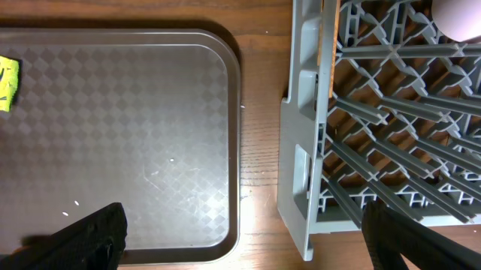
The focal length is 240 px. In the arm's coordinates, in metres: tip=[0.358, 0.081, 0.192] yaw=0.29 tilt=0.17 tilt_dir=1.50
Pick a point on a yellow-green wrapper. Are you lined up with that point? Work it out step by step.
Yellow-green wrapper: pixel (12, 82)
Going straight down, the gripper lands at: (228, 118)
Gap right in the picture ≈ -0.230 m
Gap up in the picture ≈ 0.041 m
Picture right, in the arm's axes = (cos(yaw), sin(yaw)) = (cos(0.29), sin(0.29)) = (0.958, 0.286)
Picture up, in the arm's axes = (-sin(yaw), cos(yaw)) = (-0.286, 0.958)
Move = gap right * picture right + gap up * picture up = -0.230 * (0.958, 0.286) + 0.041 * (-0.286, 0.958) = (-0.232, -0.027) m
New position = tip + move = (0.358, 0.081) + (-0.232, -0.027) = (0.126, 0.054) m
Distance to move = sqrt((-0.232)^2 + (-0.027)^2) = 0.234 m
Lined up (within 0.02 m)? 0.234 >= 0.02, so no
